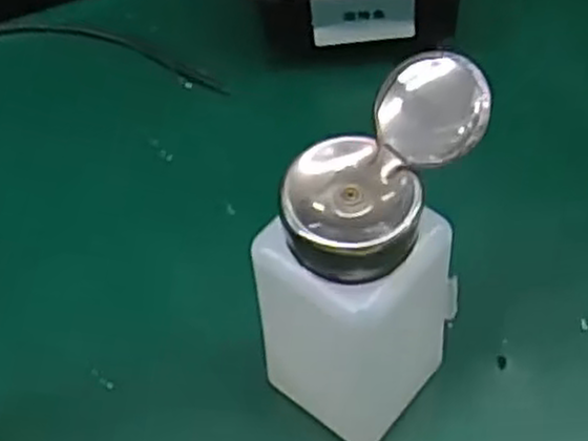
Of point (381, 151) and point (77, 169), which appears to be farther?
point (77, 169)

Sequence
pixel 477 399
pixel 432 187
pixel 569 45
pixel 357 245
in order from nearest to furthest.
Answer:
1. pixel 357 245
2. pixel 477 399
3. pixel 432 187
4. pixel 569 45

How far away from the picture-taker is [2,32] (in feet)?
1.463

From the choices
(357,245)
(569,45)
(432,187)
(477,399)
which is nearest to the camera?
(357,245)

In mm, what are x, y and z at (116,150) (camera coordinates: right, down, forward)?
(-85, -33, 410)

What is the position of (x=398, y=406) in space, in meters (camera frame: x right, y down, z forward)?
(0.040, 0.071, 0.313)

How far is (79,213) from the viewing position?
393 mm

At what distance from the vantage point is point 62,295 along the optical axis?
371 millimetres

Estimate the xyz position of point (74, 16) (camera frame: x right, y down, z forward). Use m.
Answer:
(-0.115, -0.108, 0.453)

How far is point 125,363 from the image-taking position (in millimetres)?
354

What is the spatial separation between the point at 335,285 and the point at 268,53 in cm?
20.5

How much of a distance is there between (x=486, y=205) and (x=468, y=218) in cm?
1.0

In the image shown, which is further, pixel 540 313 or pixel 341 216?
pixel 540 313

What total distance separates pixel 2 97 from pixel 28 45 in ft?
0.109

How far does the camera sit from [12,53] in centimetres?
43.8

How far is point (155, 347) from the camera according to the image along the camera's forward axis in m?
0.360

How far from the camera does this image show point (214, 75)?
0.426 meters

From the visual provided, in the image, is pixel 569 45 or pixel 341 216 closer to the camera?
pixel 341 216

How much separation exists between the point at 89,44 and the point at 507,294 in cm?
24.9

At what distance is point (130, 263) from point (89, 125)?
0.260 feet

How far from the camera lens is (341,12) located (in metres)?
0.399

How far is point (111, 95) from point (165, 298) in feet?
0.379

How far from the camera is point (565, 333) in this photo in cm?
33.4
